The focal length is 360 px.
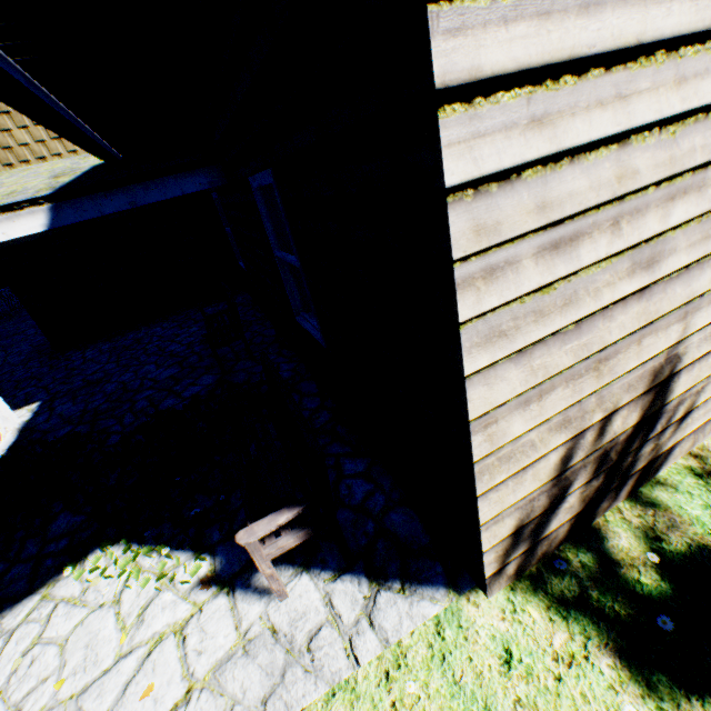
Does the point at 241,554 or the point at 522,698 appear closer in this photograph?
the point at 522,698

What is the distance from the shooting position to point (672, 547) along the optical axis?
7.17 feet

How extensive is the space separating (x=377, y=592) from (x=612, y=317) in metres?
2.16

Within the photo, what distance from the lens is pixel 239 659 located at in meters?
2.20

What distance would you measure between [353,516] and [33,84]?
3.95 meters

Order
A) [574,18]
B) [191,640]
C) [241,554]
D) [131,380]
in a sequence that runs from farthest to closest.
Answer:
[131,380] > [241,554] > [191,640] > [574,18]

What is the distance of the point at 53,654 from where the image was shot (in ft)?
8.16

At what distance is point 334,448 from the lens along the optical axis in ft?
12.0

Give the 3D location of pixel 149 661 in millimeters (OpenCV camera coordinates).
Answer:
(-1338, 1988, 2309)

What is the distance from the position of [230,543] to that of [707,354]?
3.68 metres

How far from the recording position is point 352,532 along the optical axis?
277 cm

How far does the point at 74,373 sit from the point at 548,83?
914 centimetres

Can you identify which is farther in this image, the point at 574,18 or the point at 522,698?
the point at 522,698

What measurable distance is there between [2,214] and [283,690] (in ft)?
18.7

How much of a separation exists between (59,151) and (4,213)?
5.23 meters

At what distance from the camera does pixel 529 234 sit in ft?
4.21

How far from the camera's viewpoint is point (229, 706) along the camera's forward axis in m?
2.01

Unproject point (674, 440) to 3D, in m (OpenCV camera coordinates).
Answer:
(2.26, 0.60, 2.52)

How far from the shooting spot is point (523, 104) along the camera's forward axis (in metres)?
1.09

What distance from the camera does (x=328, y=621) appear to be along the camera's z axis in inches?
89.4

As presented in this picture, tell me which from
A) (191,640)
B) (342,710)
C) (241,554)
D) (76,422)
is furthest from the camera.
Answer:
(76,422)

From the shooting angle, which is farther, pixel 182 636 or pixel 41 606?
pixel 41 606

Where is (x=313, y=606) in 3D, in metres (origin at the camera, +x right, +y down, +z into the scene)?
(-0.28, 1.67, 2.37)
